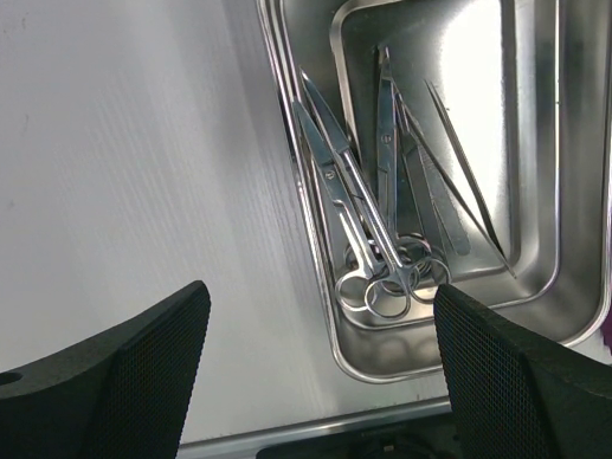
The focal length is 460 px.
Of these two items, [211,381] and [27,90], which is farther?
[211,381]

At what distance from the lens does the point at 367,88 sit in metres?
0.248

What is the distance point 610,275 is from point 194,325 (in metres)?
0.232

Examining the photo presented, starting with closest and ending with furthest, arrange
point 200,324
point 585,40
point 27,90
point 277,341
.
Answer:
point 200,324
point 585,40
point 27,90
point 277,341

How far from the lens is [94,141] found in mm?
260

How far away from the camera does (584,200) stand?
10.08 inches

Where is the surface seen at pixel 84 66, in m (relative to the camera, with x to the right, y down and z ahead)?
(-0.116, -0.086, 0.245)

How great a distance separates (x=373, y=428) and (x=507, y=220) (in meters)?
0.179

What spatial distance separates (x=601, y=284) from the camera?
0.254 meters

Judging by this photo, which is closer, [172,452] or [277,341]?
[172,452]

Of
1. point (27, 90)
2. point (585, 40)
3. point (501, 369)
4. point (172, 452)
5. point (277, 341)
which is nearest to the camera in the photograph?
point (501, 369)

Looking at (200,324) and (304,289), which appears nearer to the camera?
(200,324)

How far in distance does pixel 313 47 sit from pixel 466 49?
8.2 centimetres

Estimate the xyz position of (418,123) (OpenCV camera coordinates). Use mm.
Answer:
(63, -59, 254)

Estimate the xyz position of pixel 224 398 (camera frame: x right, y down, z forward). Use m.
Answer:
(-0.058, 0.120, 0.329)

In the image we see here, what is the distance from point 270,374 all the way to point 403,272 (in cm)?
11.9

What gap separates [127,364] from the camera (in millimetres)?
89

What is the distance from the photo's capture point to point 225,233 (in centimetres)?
28.1

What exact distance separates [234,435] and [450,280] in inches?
7.68

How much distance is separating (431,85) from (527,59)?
0.174 feet

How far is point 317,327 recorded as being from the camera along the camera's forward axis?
30.7cm

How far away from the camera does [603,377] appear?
73 millimetres

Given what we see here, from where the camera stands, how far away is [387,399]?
1.087ft
